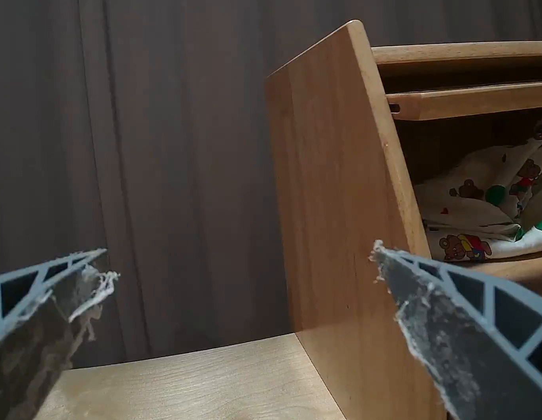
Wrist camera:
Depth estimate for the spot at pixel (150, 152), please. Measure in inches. 41
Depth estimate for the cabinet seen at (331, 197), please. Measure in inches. 14
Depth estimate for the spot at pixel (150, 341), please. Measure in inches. 44
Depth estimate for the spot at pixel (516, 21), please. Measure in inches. 48
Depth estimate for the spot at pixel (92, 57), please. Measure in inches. 37
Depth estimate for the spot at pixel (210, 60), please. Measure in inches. 41
